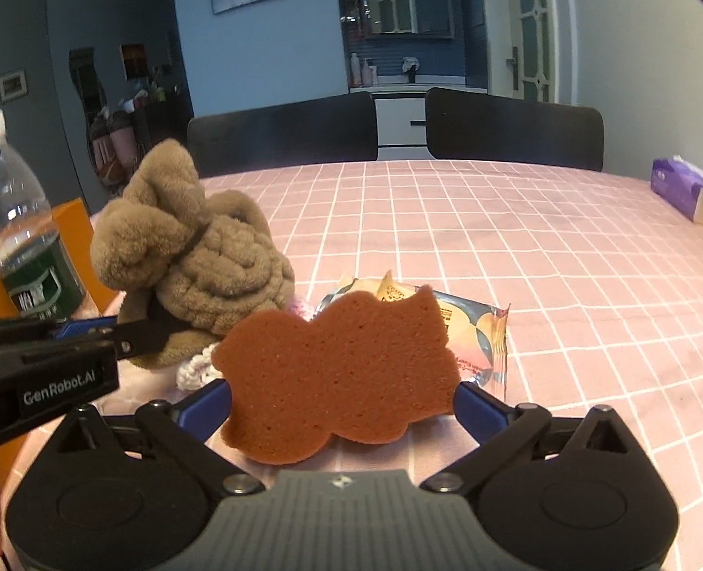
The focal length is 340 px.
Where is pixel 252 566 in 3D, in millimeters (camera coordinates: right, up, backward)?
(-14, -40, -36)

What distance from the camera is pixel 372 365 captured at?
0.152 meters

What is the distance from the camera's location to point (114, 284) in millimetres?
144

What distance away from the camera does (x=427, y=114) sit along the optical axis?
636 mm

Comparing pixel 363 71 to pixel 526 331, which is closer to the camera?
pixel 526 331

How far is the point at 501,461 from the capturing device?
0.061 m

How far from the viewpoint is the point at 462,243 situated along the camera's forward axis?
33.5 cm

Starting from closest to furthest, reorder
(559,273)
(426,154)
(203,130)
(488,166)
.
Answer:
(559,273) → (488,166) → (203,130) → (426,154)

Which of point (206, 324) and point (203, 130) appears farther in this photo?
point (203, 130)

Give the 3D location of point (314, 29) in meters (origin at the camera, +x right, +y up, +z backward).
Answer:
(-0.187, 1.336, -1.426)

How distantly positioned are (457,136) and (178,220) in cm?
61.6

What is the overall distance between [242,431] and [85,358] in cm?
7.9

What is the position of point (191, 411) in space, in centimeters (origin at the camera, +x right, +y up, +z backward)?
(-5.0, -3.9, -9.4)

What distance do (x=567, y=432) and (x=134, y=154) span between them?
124.10 inches

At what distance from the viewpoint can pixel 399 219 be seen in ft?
1.270

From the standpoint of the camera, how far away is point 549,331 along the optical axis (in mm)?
226

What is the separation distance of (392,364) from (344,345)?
0.077ft

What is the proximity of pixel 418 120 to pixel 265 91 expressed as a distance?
0.859 meters

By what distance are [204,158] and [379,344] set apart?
665mm

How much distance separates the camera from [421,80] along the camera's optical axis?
204.5 cm

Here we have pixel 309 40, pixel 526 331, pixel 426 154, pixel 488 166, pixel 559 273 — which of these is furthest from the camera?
pixel 426 154

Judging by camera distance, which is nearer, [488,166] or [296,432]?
[296,432]

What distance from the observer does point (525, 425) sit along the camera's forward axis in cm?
7.5
